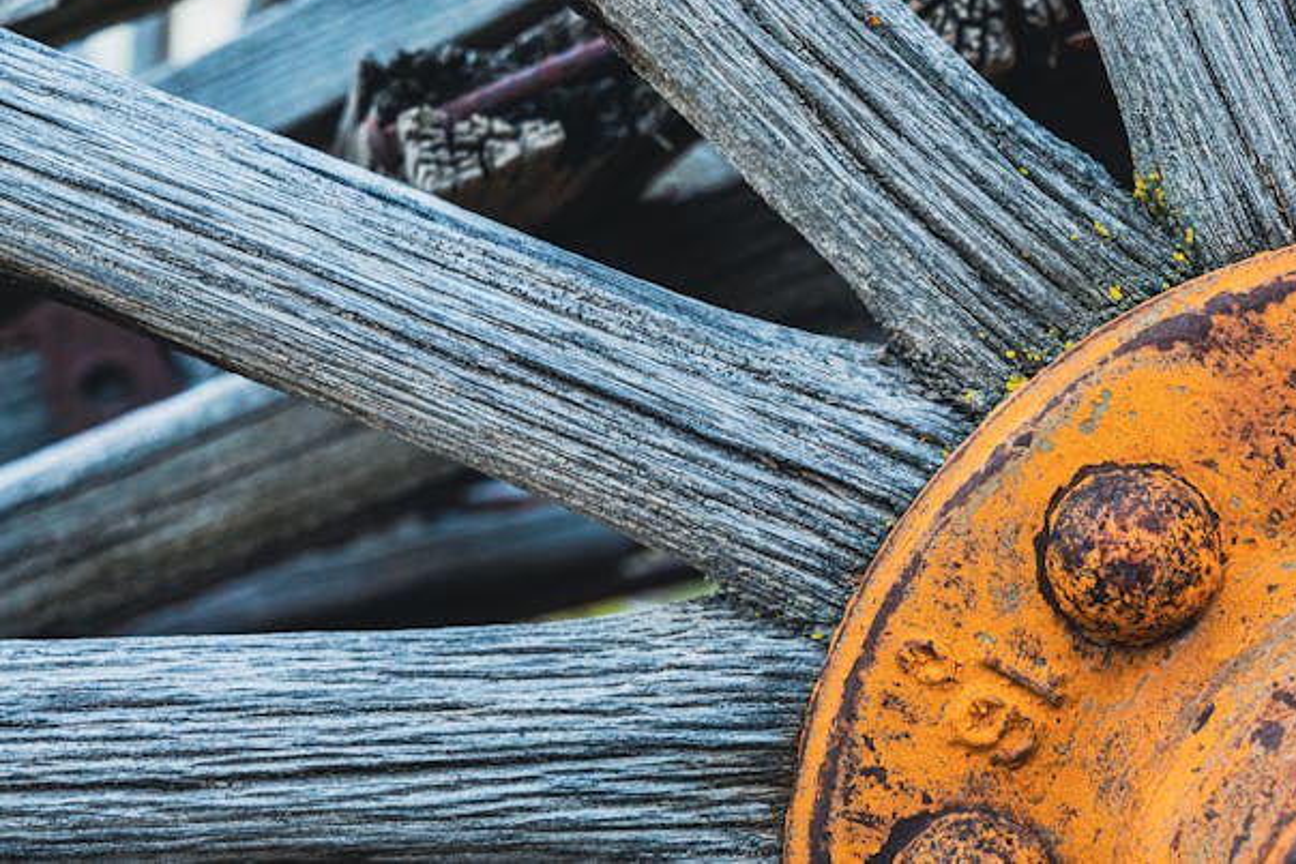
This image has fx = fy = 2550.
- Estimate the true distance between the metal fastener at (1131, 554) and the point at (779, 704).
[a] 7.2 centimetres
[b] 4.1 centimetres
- a
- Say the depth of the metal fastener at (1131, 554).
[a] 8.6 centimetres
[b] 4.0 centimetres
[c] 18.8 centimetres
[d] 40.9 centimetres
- d
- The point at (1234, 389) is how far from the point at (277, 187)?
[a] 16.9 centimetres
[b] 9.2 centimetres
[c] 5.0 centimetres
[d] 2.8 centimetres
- a
